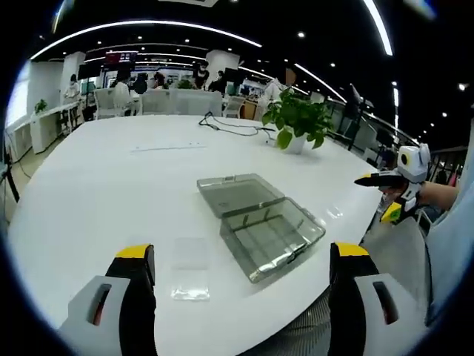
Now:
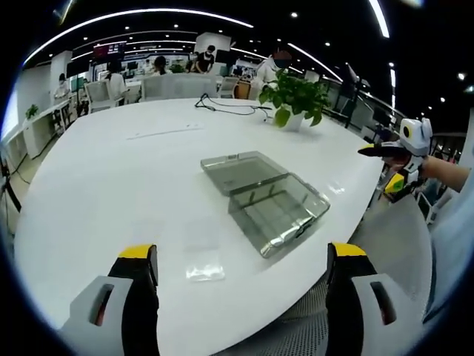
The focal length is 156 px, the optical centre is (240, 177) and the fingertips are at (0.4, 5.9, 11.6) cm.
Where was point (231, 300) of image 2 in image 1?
[215, 321]
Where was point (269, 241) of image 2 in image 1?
[257, 267]
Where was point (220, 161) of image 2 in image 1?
[216, 182]
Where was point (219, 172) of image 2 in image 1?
[215, 193]
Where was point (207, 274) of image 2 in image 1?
[192, 294]
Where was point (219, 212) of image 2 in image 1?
[211, 233]
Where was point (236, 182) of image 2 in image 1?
[231, 205]
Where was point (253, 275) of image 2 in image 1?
[240, 298]
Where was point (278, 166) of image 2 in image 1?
[275, 190]
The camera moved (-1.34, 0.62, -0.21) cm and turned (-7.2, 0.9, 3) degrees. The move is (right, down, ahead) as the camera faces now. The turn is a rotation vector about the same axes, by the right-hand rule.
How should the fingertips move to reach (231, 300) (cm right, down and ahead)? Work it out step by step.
Same point in image 1: (215, 321)
Lens distortion: too large to triangulate
Depth ≈ 15.2 cm
Right of the camera ≈ -1.2 cm
Down from the camera ≈ 15.4 cm
From the fingertips = (right, down, depth) − fingertips = (-1.2, 15.4, 15.2) − (0.4, 5.9, 11.6) = (-1.6, 9.5, 3.6) cm
Would the fingertips close on that exact spot? no
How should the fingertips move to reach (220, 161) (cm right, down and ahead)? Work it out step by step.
Same point in image 1: (216, 182)
Lens distortion: small
Corrected for the turn = (216, 182) rotated by (7.2, -0.9, -3) degrees = (213, 164)
Parallax in x = 213 − 220 = -7 px, too small to triangulate
Depth ≈ 34.4 cm
Right of the camera ≈ -4.6 cm
Down from the camera ≈ -3.5 cm
From the fingertips = (right, down, depth) − fingertips = (-4.6, -3.5, 34.4) − (0.4, 5.9, 11.6) = (-5.0, -9.4, 22.8) cm
Would the fingertips close on that exact spot? no
